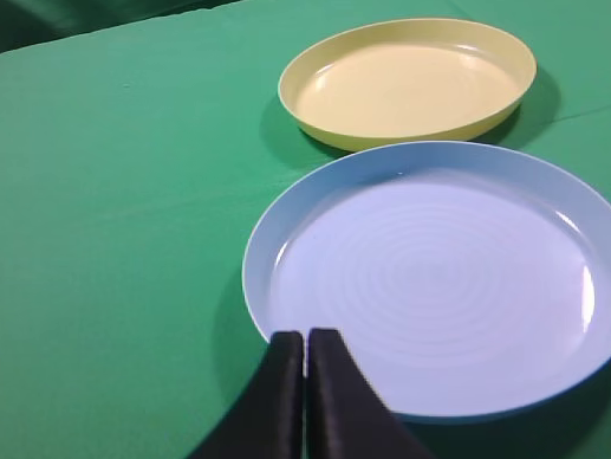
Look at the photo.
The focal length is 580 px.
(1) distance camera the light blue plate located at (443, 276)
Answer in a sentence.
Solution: The light blue plate located at (443, 276) appears at a camera distance of 31.7 cm.
